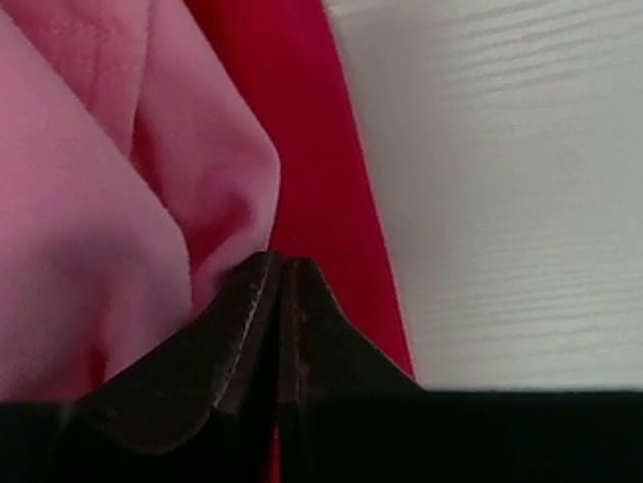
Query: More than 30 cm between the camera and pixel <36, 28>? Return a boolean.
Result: false
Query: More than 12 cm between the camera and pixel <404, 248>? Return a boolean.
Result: true
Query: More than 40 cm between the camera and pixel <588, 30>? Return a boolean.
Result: false
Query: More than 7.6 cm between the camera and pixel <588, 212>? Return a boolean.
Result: true
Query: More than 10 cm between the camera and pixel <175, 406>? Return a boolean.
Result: false
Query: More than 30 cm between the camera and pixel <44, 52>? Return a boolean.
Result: false
